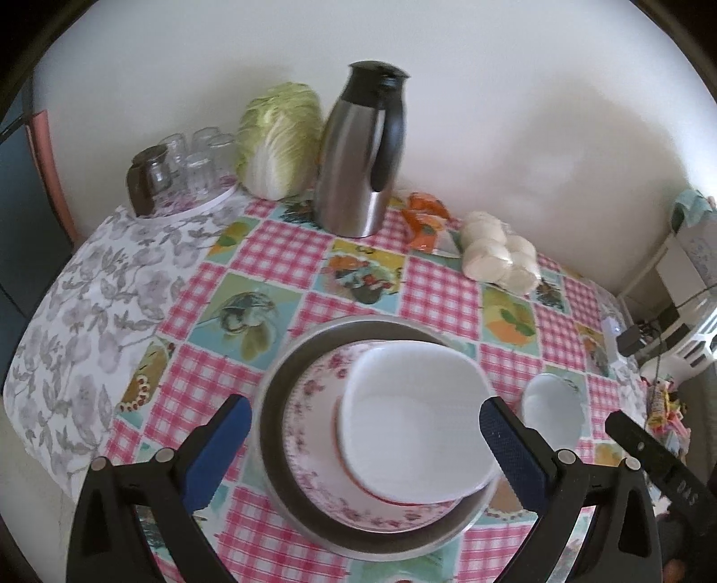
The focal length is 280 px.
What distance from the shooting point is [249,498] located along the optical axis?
0.203 metres

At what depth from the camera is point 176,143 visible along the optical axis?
1.263ft

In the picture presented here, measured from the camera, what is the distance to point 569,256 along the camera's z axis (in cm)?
54.5

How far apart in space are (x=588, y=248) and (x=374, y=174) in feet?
1.958

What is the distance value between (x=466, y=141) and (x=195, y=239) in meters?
0.512

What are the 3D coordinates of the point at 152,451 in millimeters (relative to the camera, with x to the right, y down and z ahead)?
(-221, 142, 199)

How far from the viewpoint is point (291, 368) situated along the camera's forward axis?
0.760 feet

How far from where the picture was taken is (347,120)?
29.0cm

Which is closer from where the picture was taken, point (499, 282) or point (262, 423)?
point (262, 423)

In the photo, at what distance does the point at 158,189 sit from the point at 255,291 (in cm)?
33.7

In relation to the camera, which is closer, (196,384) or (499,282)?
(196,384)

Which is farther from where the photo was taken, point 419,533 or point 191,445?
point 419,533

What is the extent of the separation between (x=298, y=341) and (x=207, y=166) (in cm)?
36.9

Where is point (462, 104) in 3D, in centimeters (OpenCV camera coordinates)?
(18.1, -38.4, 36.7)

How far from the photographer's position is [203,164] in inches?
14.11

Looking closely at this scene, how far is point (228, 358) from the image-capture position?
0.279 metres

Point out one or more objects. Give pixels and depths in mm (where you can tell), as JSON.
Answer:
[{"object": "squarish white bowl", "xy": [412, 426]}, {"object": "wide metal basin", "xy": [287, 381], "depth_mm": 223}, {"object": "red-rimmed dish", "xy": [339, 442]}, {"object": "pink floral plate", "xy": [314, 417], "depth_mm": 227}]

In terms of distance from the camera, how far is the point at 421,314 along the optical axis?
0.363 meters
